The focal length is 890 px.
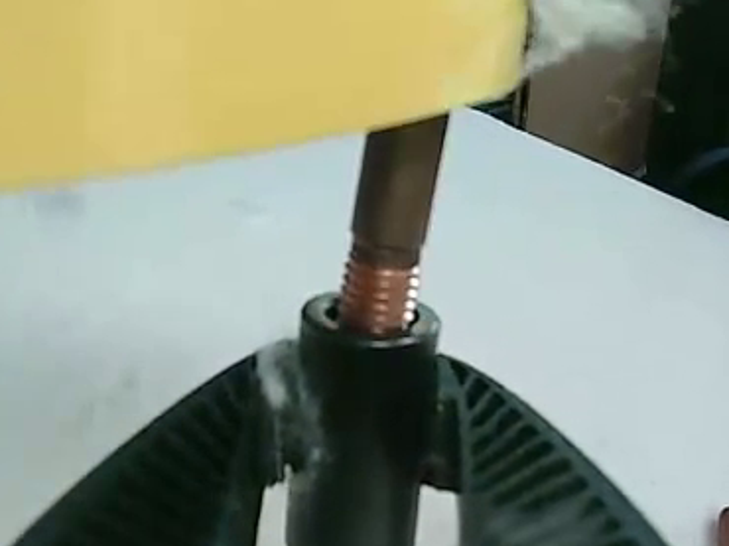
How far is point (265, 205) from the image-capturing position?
1.529 ft

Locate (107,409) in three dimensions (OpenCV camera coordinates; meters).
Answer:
(-0.091, 0.048, 0.321)

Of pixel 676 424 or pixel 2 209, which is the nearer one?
pixel 676 424

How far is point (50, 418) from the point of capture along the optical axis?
31.5cm

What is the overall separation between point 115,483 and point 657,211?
1.516ft

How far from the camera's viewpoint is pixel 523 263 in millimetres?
444

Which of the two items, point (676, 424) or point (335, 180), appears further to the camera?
point (335, 180)

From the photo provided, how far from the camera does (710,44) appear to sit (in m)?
1.981

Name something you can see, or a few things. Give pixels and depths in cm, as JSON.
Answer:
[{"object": "black sleeve", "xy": [359, 345], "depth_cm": 11.4}]

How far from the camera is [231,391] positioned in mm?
121

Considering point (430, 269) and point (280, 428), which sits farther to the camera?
point (430, 269)

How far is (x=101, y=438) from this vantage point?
1.011ft

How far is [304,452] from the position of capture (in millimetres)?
121

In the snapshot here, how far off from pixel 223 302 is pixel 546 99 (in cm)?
133.6

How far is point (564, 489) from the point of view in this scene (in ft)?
0.324

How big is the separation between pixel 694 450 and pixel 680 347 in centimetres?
7.0

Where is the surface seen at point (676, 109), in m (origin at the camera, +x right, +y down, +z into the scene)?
(0.738, -0.387, 2.069)

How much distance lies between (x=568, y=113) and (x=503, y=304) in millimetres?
1379
